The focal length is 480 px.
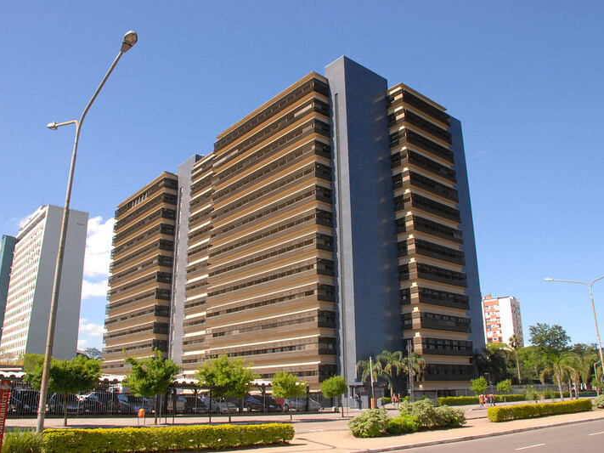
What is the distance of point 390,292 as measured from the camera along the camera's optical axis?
76.3 meters

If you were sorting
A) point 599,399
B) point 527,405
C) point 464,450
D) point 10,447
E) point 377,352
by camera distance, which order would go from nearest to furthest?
point 10,447
point 464,450
point 527,405
point 599,399
point 377,352

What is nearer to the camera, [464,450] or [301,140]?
[464,450]

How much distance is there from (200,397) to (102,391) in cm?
1024

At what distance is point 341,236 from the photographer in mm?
74587

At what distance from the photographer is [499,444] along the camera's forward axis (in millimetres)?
21901

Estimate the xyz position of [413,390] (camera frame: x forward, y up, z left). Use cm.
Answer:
(5922, -2008, -1364)

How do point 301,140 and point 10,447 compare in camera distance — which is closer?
point 10,447

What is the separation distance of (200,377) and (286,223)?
39.7 m

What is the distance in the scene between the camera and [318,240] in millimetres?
74166

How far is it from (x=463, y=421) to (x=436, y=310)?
4764 cm

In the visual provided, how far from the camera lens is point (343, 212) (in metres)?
75.3

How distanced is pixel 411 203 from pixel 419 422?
5340cm

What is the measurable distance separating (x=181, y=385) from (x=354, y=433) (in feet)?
88.4

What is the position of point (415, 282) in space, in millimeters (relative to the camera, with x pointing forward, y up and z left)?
(75365, -8736, -17761)

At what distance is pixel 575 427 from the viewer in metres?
30.3

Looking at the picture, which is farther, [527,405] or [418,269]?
[418,269]

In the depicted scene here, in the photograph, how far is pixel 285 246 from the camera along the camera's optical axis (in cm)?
7847

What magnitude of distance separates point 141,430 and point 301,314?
176 ft

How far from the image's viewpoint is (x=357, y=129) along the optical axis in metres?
79.2

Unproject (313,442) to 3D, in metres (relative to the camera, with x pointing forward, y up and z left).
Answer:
(24.81, -11.10, -0.62)

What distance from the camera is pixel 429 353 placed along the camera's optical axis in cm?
7295

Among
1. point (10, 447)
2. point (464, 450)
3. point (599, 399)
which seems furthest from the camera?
point (599, 399)
